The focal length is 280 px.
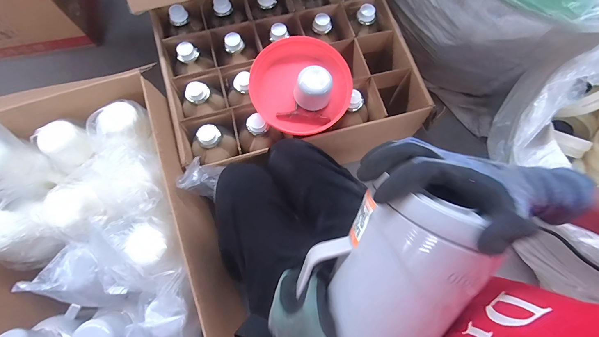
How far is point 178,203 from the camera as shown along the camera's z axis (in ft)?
1.867

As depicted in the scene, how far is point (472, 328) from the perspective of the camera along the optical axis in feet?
0.839

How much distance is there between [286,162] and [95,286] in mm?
432

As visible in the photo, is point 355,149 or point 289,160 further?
point 355,149

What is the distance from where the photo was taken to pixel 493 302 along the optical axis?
0.257 metres

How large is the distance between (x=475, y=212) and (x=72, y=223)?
66.4 centimetres

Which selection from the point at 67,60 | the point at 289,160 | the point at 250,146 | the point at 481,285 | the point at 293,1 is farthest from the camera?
the point at 67,60

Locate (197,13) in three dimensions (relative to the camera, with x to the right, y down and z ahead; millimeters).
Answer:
(-276, -419, 763)

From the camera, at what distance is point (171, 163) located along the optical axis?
600mm

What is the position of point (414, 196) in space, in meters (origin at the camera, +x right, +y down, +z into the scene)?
(0.094, 0.023, 0.232)

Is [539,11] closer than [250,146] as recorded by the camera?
Yes

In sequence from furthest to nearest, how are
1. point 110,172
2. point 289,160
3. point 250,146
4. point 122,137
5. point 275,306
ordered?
point 250,146 → point 122,137 → point 110,172 → point 289,160 → point 275,306

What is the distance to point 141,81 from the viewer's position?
2.004 feet

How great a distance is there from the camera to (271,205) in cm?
43.6

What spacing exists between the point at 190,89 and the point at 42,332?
574 mm

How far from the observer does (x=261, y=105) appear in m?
0.639

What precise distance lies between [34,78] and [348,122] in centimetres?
117.9

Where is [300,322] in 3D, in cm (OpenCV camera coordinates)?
(0.1, 15.6, 28.6)

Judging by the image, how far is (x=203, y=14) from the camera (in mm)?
767

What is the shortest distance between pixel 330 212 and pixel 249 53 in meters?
0.537

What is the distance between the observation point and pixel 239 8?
31.26 inches

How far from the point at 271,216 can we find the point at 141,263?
0.252 meters

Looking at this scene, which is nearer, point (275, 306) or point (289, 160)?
point (275, 306)
